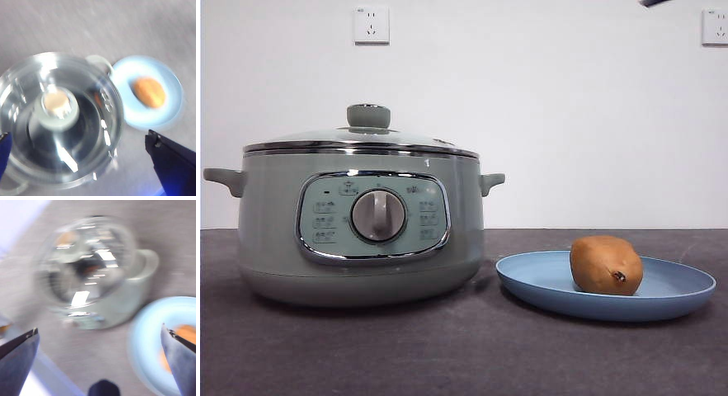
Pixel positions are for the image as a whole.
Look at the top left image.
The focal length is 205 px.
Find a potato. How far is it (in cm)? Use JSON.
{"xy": [148, 91], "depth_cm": 49.7}
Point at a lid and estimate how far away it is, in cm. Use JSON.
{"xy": [53, 118], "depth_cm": 31.7}
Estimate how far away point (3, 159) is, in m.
0.10
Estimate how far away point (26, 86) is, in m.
0.40
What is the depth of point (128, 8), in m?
0.66
